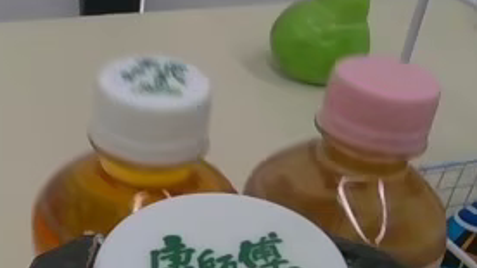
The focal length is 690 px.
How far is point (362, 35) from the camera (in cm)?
51.0
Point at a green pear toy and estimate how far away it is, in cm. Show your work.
Position in the image: (320, 31)
Opposite edges: (276, 64), (368, 0)
Size in pixels = √((368 − 276)² + (64 − 0)²) = 112 px
Real size ≈ 8.0 cm
Depth = focal length × real size / size in pixels = 690 × 8.0 / 112 = 49.3 cm
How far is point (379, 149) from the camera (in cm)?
18.0
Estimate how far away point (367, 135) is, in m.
0.179
